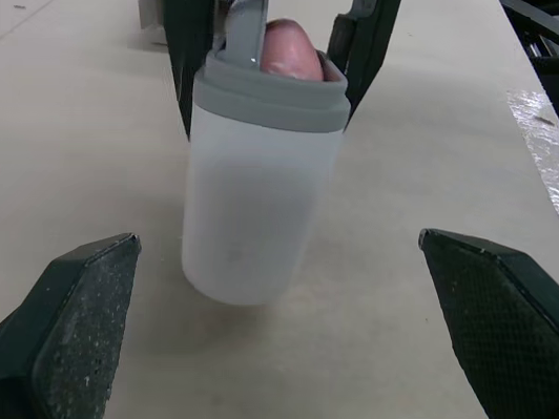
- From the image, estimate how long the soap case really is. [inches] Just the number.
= 3.6
